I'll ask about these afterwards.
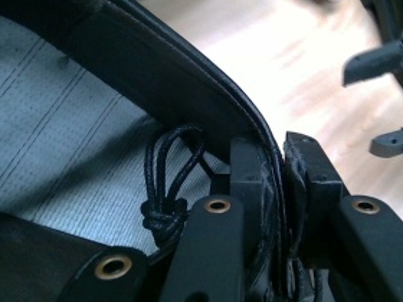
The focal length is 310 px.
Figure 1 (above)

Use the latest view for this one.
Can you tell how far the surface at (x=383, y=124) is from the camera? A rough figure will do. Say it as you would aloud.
Three hundred nineteen millimetres.
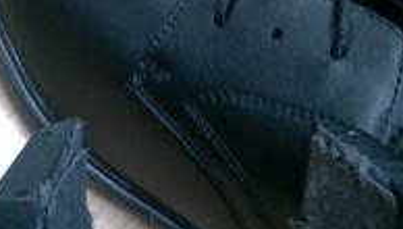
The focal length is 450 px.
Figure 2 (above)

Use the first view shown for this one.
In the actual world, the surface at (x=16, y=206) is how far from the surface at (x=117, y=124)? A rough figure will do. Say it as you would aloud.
Eighty-six millimetres.
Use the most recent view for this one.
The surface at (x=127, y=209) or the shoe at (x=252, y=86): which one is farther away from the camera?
The surface at (x=127, y=209).
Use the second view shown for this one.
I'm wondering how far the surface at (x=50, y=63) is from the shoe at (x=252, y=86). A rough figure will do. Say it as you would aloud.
Seventy-seven millimetres.
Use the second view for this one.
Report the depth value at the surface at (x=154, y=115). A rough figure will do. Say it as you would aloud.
One hundred forty-one millimetres.
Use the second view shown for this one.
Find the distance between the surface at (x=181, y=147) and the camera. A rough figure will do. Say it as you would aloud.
One hundred thirty-nine millimetres.
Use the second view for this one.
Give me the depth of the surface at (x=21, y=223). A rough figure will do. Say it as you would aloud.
Sixty-nine millimetres.
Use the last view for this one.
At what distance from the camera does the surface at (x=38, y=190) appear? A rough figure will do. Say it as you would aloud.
Seventy-two millimetres.
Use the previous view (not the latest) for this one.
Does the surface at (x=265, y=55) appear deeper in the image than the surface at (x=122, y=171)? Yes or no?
Yes.
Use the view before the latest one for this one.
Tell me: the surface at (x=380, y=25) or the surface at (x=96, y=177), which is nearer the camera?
The surface at (x=96, y=177).
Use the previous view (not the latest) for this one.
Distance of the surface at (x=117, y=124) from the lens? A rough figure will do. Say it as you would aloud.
Two hundred fifty millimetres.
